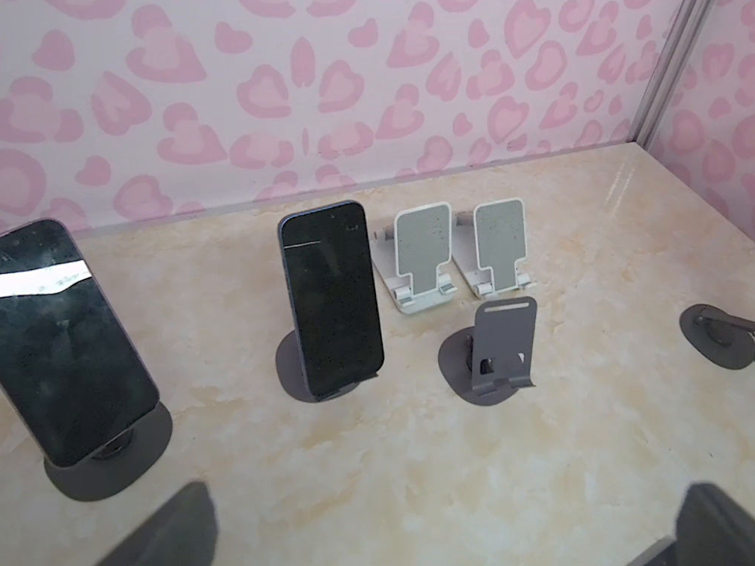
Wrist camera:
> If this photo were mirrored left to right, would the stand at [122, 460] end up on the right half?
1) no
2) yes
2)
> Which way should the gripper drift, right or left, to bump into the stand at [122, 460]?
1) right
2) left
2)
